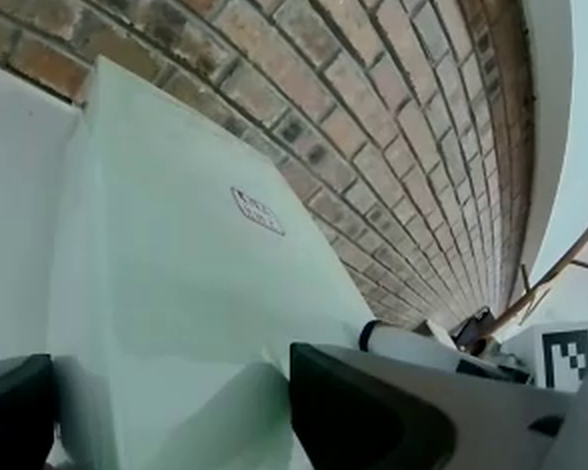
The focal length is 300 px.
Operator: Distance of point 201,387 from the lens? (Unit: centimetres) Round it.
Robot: 8
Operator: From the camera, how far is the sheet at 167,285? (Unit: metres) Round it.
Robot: 0.09
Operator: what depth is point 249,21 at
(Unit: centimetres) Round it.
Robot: 32
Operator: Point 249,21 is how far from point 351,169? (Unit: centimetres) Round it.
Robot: 34
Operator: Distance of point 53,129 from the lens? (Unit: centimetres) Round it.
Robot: 22
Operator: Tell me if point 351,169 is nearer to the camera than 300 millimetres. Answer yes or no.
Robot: no
